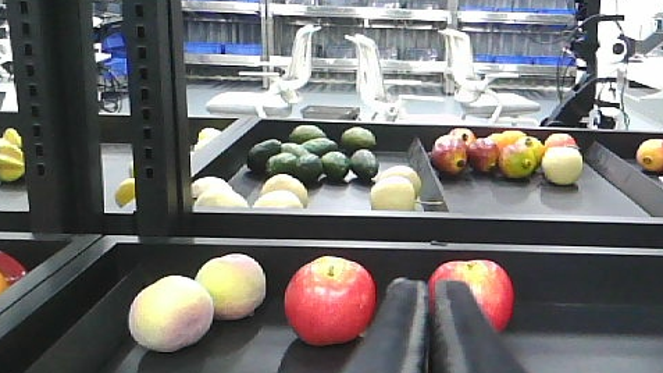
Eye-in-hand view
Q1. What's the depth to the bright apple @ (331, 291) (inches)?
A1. 28.1 in

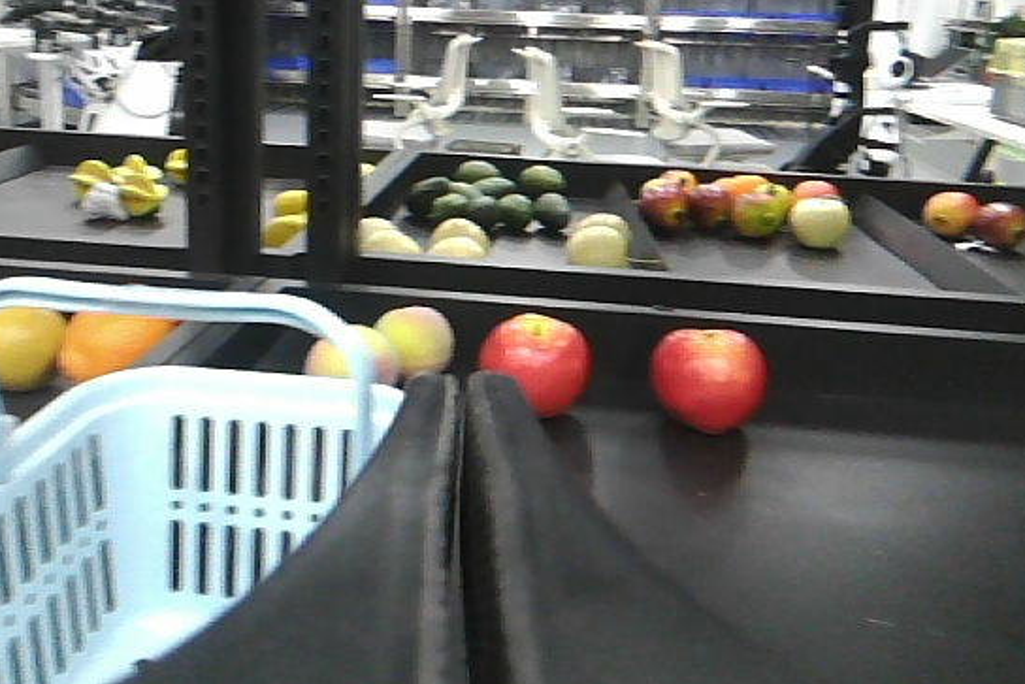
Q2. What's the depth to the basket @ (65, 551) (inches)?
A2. 18.9 in

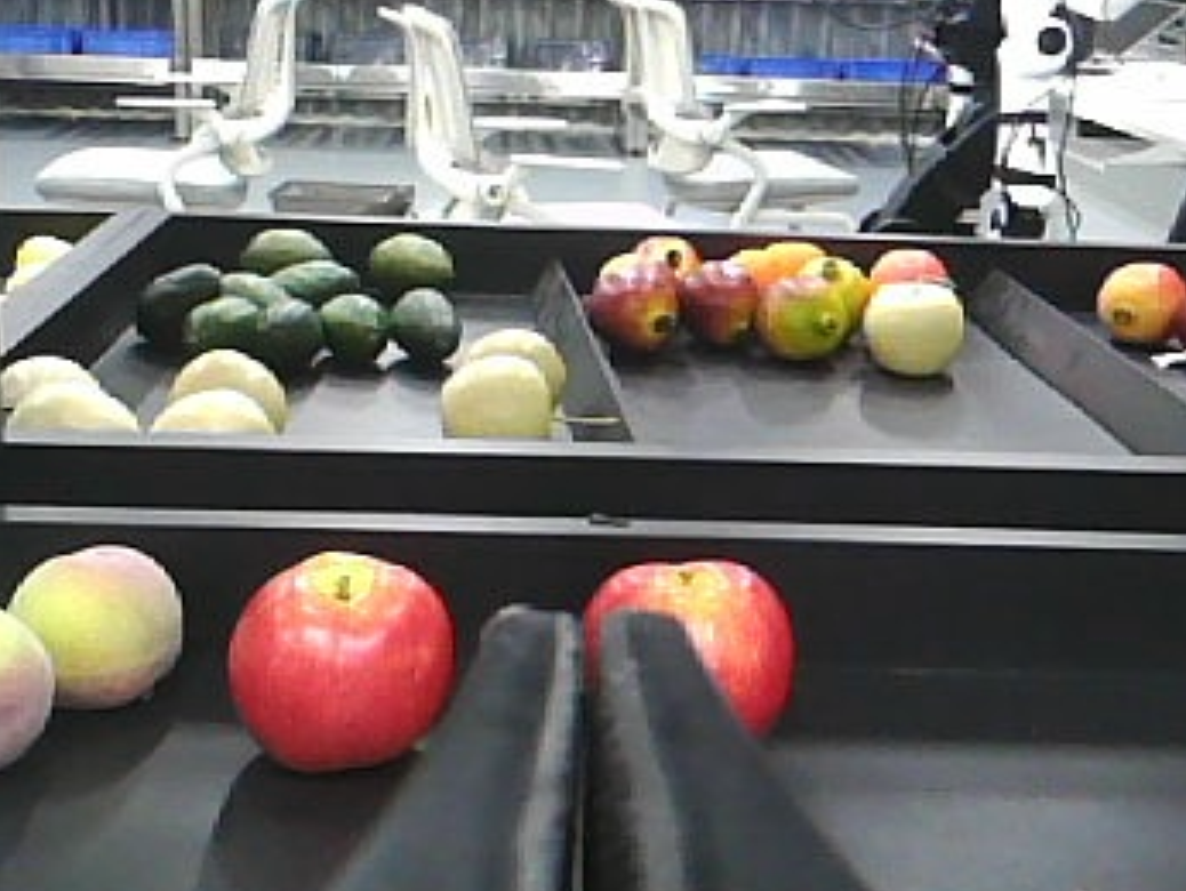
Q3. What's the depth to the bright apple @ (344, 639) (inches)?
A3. 28.1 in

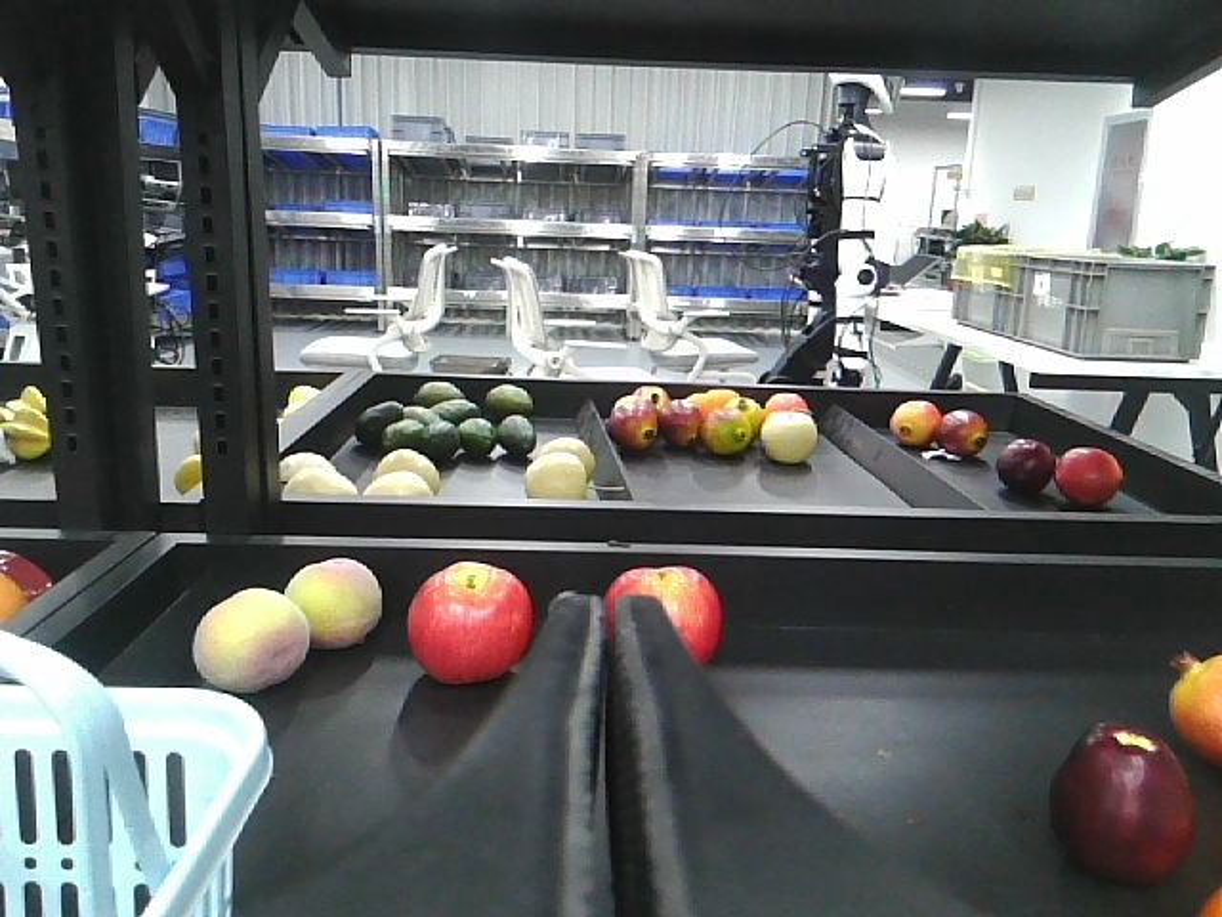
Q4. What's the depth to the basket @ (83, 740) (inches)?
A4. 10.3 in

